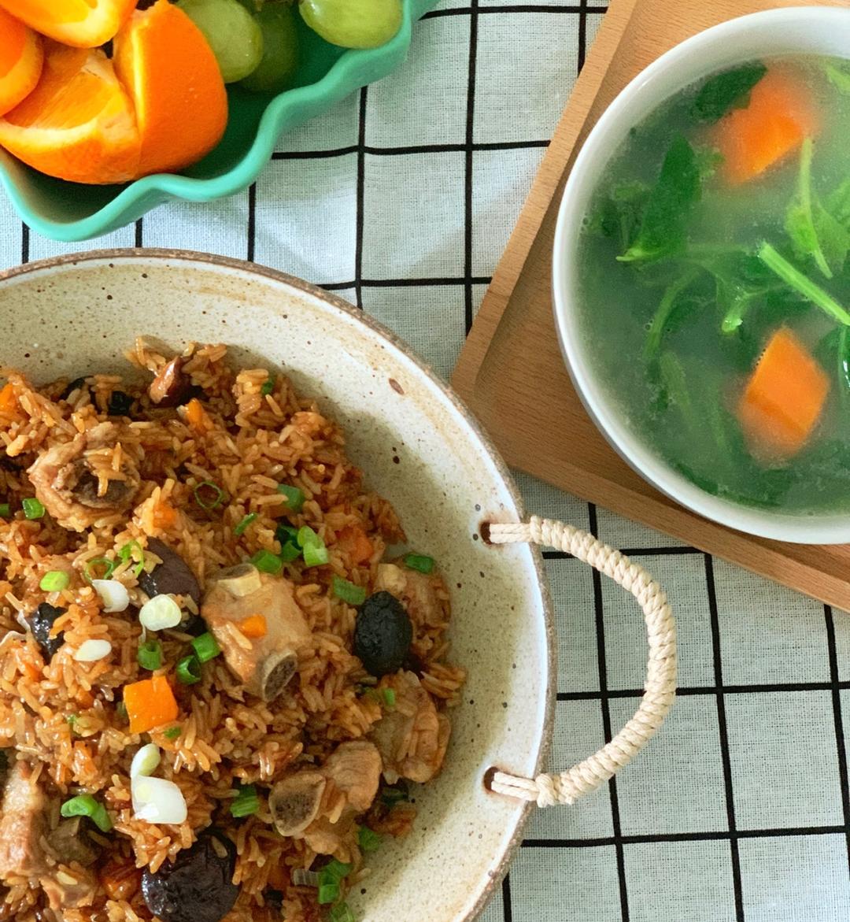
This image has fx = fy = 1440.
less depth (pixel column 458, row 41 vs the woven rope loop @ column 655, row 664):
the woven rope loop @ column 655, row 664
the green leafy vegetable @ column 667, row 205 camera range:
42 cm
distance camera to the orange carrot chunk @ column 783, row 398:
43 cm
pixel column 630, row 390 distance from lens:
42 cm
